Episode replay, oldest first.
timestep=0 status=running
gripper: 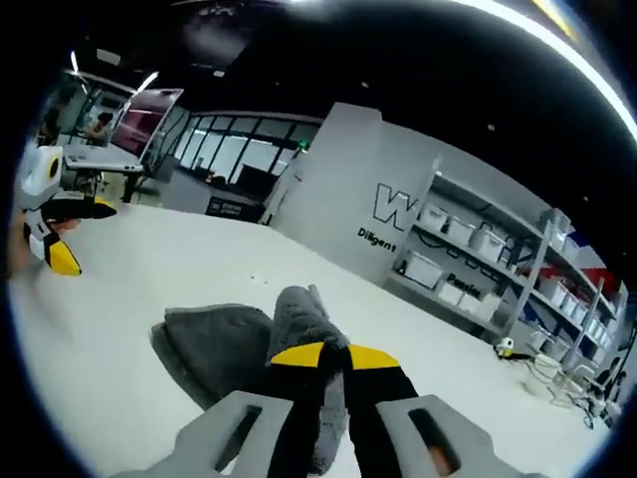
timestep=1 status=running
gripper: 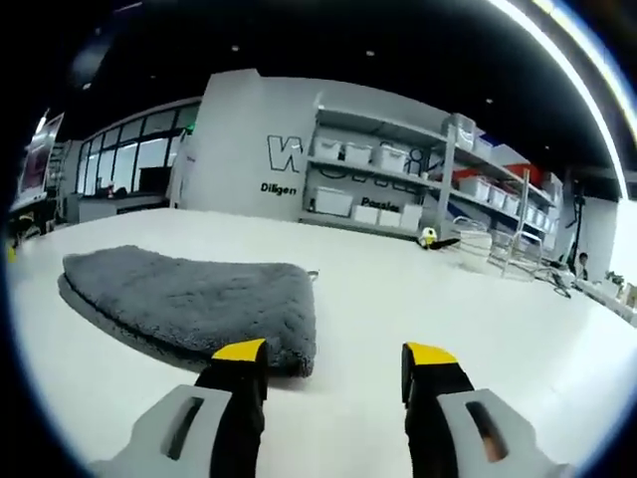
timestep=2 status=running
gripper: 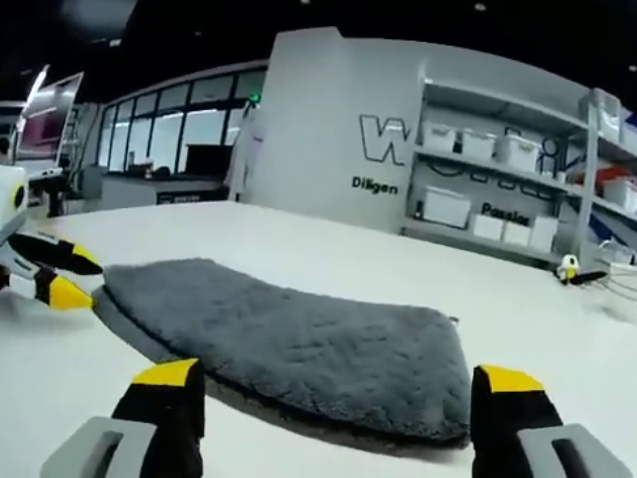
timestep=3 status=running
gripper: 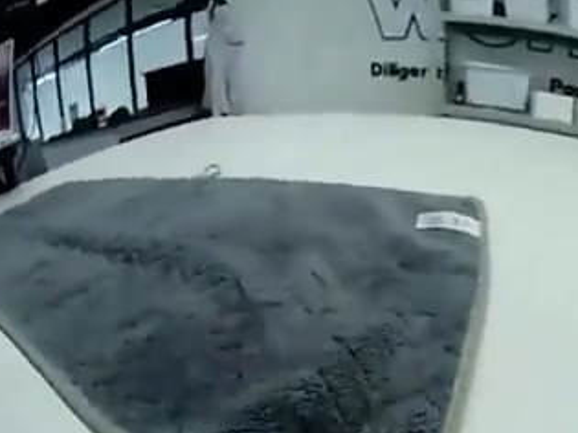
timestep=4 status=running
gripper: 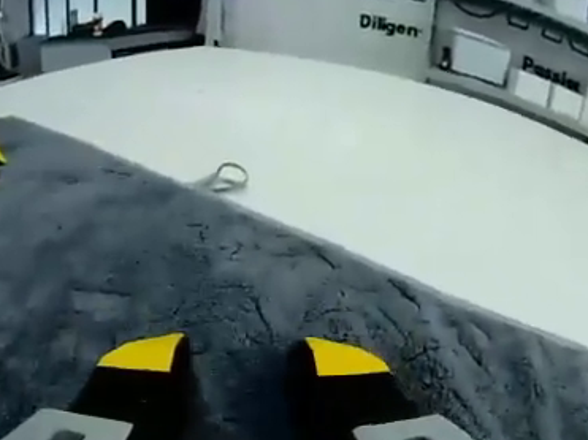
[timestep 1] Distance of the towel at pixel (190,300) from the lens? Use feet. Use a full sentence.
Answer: The picture puts the towel at pixel (190,300) at a depth of 0.5 feet.
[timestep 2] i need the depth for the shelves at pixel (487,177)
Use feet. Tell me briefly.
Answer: The shelves at pixel (487,177) sit 7.2 feet from the camera.
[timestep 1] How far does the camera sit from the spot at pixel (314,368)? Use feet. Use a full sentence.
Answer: The camera sees the spot at pixel (314,368) at a depth of 0.5 feet.
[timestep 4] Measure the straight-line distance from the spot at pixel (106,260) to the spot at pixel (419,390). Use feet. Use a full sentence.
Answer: The 3D distance between the spot at pixel (106,260) and the spot at pixel (419,390) comes to 0.5 feet.
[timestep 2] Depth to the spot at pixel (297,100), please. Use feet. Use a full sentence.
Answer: Judging by eye, the spot at pixel (297,100) is 8.8 feet from the camera.
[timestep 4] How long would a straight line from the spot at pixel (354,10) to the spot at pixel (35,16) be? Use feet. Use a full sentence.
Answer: distance from the spot at pixel (354,10) to the spot at pixel (35,16) is roughly 20.3 feet
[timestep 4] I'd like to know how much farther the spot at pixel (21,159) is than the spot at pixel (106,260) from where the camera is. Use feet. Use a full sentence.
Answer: Relative to the spot at pixel (106,260), the spot at pixel (21,159) is further back by 0.3 feet.
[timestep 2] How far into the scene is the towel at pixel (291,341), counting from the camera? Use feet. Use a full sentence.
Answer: The distance between the lens and the towel at pixel (291,341) is 0.7 feet.
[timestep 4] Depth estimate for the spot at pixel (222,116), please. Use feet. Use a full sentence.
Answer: Seen from the camera, the spot at pixel (222,116) lies at a depth of 1.2 feet.
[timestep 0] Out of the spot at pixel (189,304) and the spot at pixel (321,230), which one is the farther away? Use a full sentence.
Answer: Measured from the camera, the farther of the spot at pixel (189,304) and the spot at pixel (321,230) is the spot at pixel (321,230).
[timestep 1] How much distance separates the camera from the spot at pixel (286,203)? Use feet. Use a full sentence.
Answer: The spot at pixel (286,203) is at a depth of 8.4 feet.
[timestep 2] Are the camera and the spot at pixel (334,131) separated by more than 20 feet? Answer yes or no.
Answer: no
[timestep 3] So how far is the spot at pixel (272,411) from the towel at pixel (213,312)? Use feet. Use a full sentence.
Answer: The direct distance between the spot at pixel (272,411) and the towel at pixel (213,312) works out to 0.3 feet.
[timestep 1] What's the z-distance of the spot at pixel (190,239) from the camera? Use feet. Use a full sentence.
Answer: Seen from the camera, the spot at pixel (190,239) lies at a depth of 1.4 feet.
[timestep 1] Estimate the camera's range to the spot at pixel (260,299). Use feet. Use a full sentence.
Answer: The spot at pixel (260,299) appears at a camera distance of 0.6 feet.
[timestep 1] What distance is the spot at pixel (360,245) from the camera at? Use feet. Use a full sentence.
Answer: The spot at pixel (360,245) has a depth from the camera of 2.2 feet.
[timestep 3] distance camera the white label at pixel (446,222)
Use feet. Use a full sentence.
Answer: The white label at pixel (446,222) sits 1.0 feet from the camera.
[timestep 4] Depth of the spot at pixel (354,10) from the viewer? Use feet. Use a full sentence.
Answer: Relative to the camera, the spot at pixel (354,10) sits at a depth of 7.1 feet.
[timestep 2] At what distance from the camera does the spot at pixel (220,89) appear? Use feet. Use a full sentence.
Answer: From the lens, the spot at pixel (220,89) is about 12.0 feet away.
